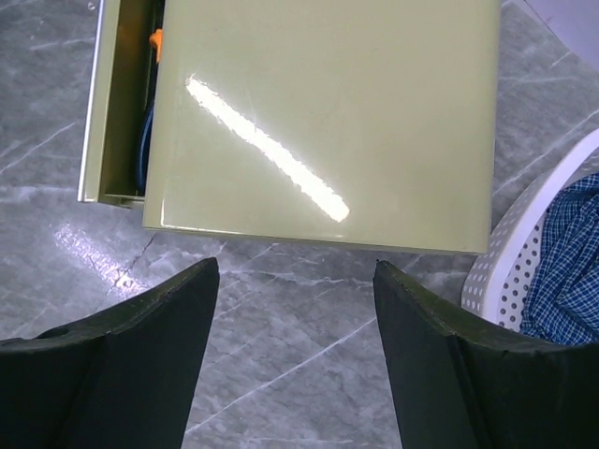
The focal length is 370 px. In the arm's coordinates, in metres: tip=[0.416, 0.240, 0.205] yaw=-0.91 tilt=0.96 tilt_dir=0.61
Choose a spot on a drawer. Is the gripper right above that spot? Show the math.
Drawer: pixel (331, 122)
Spot straight below the gripper: (287, 260)
Gap right in the image ≈ 0.015 m
Gap up in the image ≈ 0.059 m
Image right, in the arm's axes = (cos(yaw), sin(yaw)) = (cos(-0.91), sin(-0.91)) = (0.614, -0.790)
Image up, in the arm's axes = (-sin(yaw), cos(yaw)) = (0.790, 0.614)
Move = gap right · image right + gap up · image up = 0.015 · (0.614, -0.790) + 0.059 · (0.790, 0.614) = (0.056, 0.024) m
New position = tip + move = (0.416, 0.240) + (0.056, 0.024) = (0.472, 0.264) m
Distance to move = √(0.056² + 0.024²) = 0.061 m
Lined up (within 0.02 m)? 0.061 ≥ 0.02, so no
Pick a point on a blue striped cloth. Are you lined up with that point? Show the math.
Blue striped cloth: pixel (560, 315)
Spot straight below the gripper: (287, 260)
Gap right in the image ≈ 0.243 m
Gap up in the image ≈ -0.049 m
Image right, in the arm's axes = (cos(yaw), sin(yaw)) = (cos(-0.91), sin(-0.91)) = (0.614, -0.790)
Image up, in the arm's axes = (-sin(yaw), cos(yaw)) = (0.790, 0.614)
Move = gap right · image right + gap up · image up = 0.243 · (0.614, -0.790) + (-0.049) · (0.790, 0.614) = (0.110, -0.222) m
New position = tip + move = (0.416, 0.240) + (0.110, -0.222) = (0.526, 0.018) m
Distance to move = √(0.110² + (-0.222)²) = 0.248 m
Lined up (within 0.02 m)? 0.248 ≥ 0.02, so no
